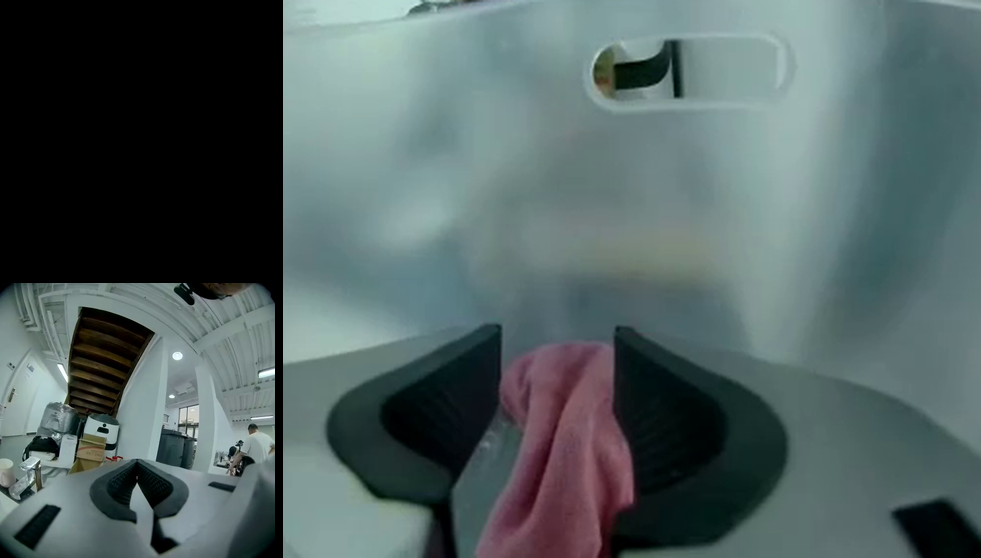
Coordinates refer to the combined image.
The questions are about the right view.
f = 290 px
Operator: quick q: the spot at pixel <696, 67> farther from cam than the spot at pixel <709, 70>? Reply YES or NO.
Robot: YES
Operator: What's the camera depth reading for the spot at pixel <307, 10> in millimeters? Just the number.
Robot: 726
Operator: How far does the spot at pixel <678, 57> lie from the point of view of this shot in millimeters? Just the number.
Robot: 1045
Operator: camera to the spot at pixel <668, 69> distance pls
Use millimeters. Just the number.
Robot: 919
